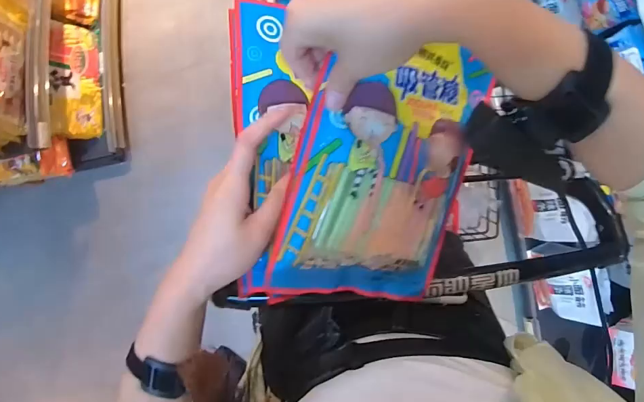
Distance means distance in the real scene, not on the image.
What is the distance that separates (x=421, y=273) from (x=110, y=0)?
144.4 centimetres

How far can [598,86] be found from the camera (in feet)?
0.594

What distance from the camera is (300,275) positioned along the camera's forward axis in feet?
1.101

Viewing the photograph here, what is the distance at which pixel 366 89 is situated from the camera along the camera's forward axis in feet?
0.987

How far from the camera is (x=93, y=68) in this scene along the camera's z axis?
1212mm

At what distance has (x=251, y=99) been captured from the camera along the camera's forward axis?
339mm

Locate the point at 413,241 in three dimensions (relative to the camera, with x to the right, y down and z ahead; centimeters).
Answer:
(8.0, 3.7, 36.4)

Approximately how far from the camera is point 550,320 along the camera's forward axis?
1.264 m

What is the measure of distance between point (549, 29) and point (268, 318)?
557mm

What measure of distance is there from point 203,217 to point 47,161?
109.8cm

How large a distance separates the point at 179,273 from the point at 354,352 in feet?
0.610

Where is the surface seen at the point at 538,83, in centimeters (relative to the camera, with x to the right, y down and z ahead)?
(11.6, -6.1, 19.6)

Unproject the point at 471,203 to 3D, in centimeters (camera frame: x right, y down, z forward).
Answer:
(29.8, 1.0, 79.9)

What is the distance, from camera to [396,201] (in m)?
0.340

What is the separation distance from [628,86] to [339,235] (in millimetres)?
235

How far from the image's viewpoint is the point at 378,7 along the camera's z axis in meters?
0.197

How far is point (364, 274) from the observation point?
36.0 cm
